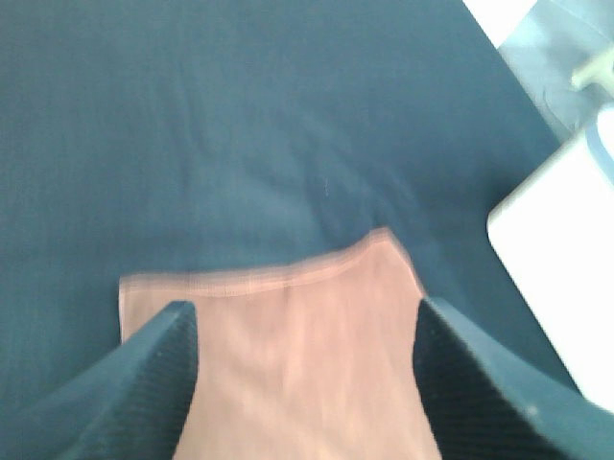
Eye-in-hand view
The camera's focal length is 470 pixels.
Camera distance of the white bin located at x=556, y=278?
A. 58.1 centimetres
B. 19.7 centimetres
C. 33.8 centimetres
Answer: A. 58.1 centimetres
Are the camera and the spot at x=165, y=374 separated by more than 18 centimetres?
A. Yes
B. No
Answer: B. No
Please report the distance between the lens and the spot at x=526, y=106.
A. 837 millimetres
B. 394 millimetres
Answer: A. 837 millimetres
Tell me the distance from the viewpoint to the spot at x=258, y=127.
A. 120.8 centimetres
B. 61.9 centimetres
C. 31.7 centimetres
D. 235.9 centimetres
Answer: B. 61.9 centimetres
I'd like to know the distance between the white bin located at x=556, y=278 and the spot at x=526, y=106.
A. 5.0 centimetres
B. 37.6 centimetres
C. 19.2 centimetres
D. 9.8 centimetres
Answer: B. 37.6 centimetres
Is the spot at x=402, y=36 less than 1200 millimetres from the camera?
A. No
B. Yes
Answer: B. Yes
